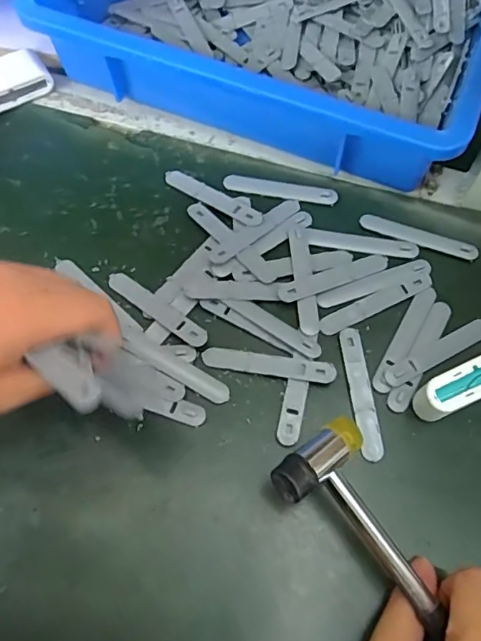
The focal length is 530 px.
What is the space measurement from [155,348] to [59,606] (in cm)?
17.4

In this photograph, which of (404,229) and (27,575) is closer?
(27,575)

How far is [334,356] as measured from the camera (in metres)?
0.387

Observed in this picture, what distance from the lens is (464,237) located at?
42.6 centimetres

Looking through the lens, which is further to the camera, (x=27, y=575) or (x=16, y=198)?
(x=16, y=198)

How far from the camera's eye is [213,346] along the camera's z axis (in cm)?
39.4

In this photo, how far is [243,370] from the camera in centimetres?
38.5

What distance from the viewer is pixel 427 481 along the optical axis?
354mm

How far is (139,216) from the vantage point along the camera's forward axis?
45.0cm

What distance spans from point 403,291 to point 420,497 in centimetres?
15.3

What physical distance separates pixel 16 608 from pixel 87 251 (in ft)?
0.842

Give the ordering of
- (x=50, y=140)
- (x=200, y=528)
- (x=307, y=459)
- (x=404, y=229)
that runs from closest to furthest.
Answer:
(x=307, y=459) < (x=200, y=528) < (x=404, y=229) < (x=50, y=140)

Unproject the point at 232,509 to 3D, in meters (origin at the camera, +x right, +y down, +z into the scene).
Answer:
(-0.005, 0.124, 0.347)

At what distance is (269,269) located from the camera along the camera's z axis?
41.6 cm

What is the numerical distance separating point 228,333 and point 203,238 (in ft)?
0.281

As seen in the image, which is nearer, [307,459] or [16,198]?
[307,459]

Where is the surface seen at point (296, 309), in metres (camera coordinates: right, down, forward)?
(0.042, -0.008, 0.399)

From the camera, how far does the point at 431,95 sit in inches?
18.03

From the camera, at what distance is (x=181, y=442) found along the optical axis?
36.6 centimetres

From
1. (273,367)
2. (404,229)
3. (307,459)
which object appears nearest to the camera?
(307,459)

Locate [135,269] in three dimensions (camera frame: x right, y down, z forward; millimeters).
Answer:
(-83, -40, 426)

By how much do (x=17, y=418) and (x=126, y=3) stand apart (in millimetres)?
418

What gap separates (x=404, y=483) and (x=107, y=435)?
204mm
